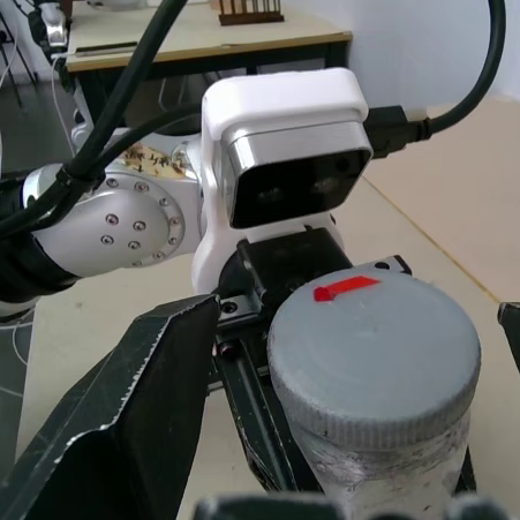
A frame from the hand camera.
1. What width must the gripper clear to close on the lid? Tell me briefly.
Roughly 0.046m.
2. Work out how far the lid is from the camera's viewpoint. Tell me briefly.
0.098m, roughly.
